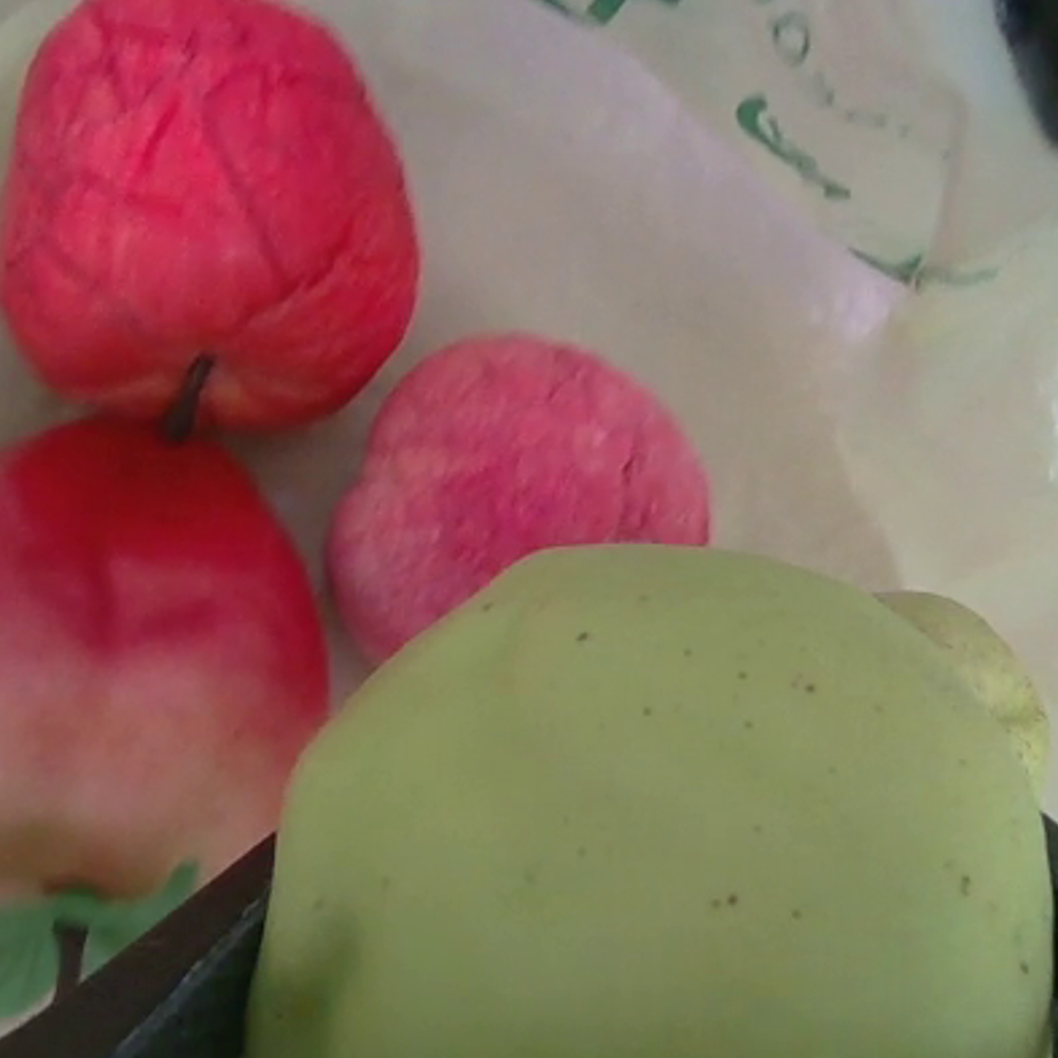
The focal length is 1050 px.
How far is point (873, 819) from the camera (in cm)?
7.3
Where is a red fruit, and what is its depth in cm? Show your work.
Position in the image: (208, 189)
Opposite edges: (6, 176), (412, 225)
Size in the image = √((412 - 6)² + (225 - 176)²) = 409 px
True size ≈ 5.6 cm
Depth = focal length · true size / size in the image = 1050 · 5.6 / 409 = 14.4 cm
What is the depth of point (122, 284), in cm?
14.3
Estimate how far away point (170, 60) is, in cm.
14.2
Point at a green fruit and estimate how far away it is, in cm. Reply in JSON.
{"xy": [650, 854], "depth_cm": 7.1}
